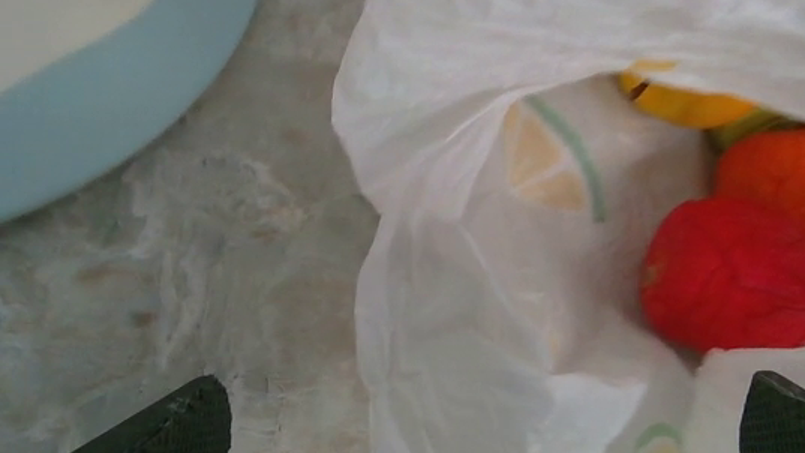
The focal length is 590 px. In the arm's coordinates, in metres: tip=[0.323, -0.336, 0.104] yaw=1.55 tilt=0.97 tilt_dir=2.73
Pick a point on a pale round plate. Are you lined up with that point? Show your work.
Pale round plate: pixel (90, 6)
Going straight down, the gripper lands at: (330, 422)
Offset right in the picture ~ -0.085 m
Offset up in the picture ~ 0.115 m
Picture right, in the arm's axes = (cos(yaw), sin(yaw)) = (cos(1.55), sin(1.55)) = (0.021, 1.000)
Picture up, in the arm's axes = (-sin(yaw), cos(yaw)) = (-1.000, 0.021)
Move = offset right * picture right + offset up * picture up = -0.085 * (0.021, 1.000) + 0.115 * (-1.000, 0.021) = (-0.117, -0.083) m
Goal = tip + move = (0.323, -0.336) + (-0.117, -0.083) = (0.206, -0.419) m
Length of the move = sqrt((-0.117)**2 + (-0.083)**2) = 0.143 m
Lined up (within 0.02 m)? 0.143 >= 0.02, so no
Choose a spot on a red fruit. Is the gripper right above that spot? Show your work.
Red fruit: pixel (735, 273)
Going straight down, the gripper lands at: (330, 422)
Offset right in the picture ~ 0.121 m
Offset up in the picture ~ 0.048 m
Picture right, in the arm's axes = (cos(yaw), sin(yaw)) = (cos(1.55), sin(1.55)) = (0.021, 1.000)
Picture up, in the arm's axes = (-sin(yaw), cos(yaw)) = (-1.000, 0.021)
Move = offset right * picture right + offset up * picture up = 0.121 * (0.021, 1.000) + 0.048 * (-1.000, 0.021) = (-0.045, 0.122) m
Goal = tip + move = (0.323, -0.336) + (-0.045, 0.122) = (0.278, -0.214) m
Length of the move = sqrt((-0.045)**2 + 0.122**2) = 0.130 m
Lined up (within 0.02 m)? 0.130 >= 0.02, so no
